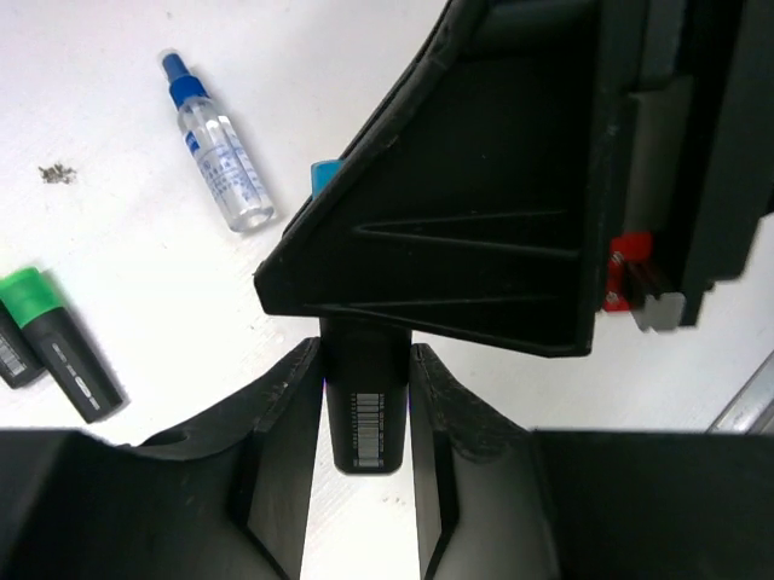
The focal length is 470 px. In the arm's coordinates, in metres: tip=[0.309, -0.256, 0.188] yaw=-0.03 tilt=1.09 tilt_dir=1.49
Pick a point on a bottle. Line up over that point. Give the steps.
Bottle: at (237, 190)
Spot straight below the gripper: (364, 350)
Offset right in the picture ≈ -0.073 m
Offset up in the picture ≈ 0.112 m
Picture right, in the arm's axes = (cos(yaw), sin(yaw)) = (cos(-0.03), sin(-0.03)) = (1.000, -0.030)
Picture up, in the arm's axes = (-sin(yaw), cos(yaw)) = (0.030, 1.000)
Move = offset right × picture right + offset up × picture up = -0.073 × (1.000, -0.030) + 0.112 × (0.030, 1.000) = (-0.070, 0.114) m
Target = tip + move = (0.309, -0.256) + (-0.070, 0.114) = (0.239, -0.142) m
Distance to move = √((-0.070)² + 0.114²) = 0.134 m
Lined up to begin with (within 0.02 m)? 0.134 ≥ 0.02, so no
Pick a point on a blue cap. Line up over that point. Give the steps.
Blue cap: at (184, 85)
Spot straight below the gripper: (364, 350)
Offset right in the picture ≈ -0.113 m
Offset up in the picture ≈ 0.185 m
Picture right, in the arm's axes = (cos(yaw), sin(yaw)) = (cos(-0.03), sin(-0.03)) = (1.000, -0.030)
Picture up, in the arm's axes = (-sin(yaw), cos(yaw)) = (0.030, 1.000)
Move = offset right × picture right + offset up × picture up = -0.113 × (1.000, -0.030) + 0.185 × (0.030, 1.000) = (-0.107, 0.188) m
Target = tip + move = (0.309, -0.256) + (-0.107, 0.188) = (0.202, -0.068) m
Distance to move = √((-0.107)² + 0.188²) = 0.216 m
Lined up to begin with (within 0.02 m)? 0.216 ≥ 0.02, so no
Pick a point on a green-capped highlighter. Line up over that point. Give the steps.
Green-capped highlighter: at (30, 299)
Spot straight below the gripper: (364, 350)
Offset right in the picture ≈ -0.197 m
Offset up in the picture ≈ 0.042 m
Picture right, in the arm's axes = (cos(yaw), sin(yaw)) = (cos(-0.03), sin(-0.03)) = (1.000, -0.030)
Picture up, in the arm's axes = (-sin(yaw), cos(yaw)) = (0.030, 1.000)
Move = offset right × picture right + offset up × picture up = -0.197 × (1.000, -0.030) + 0.042 × (0.030, 1.000) = (-0.196, 0.048) m
Target = tip + move = (0.309, -0.256) + (-0.196, 0.048) = (0.113, -0.208) m
Distance to move = √((-0.196)² + 0.048²) = 0.202 m
Lined up to begin with (within 0.02 m)? 0.202 ≥ 0.02, so no
